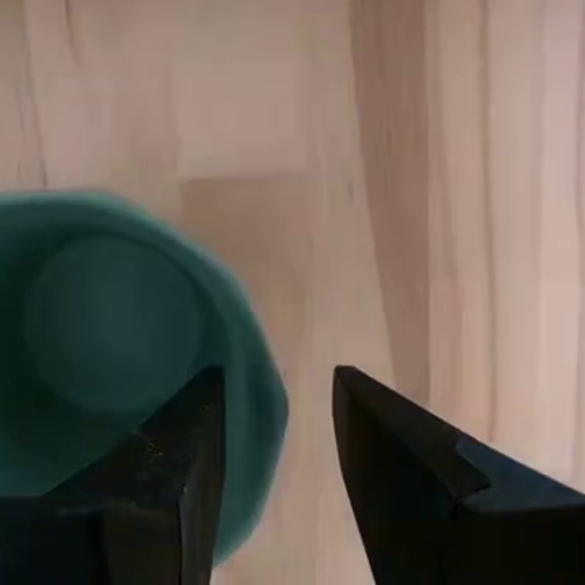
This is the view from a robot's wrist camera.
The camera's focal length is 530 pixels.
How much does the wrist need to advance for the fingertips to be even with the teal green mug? Roughly 7.2 cm.
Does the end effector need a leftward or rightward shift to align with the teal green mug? Left.
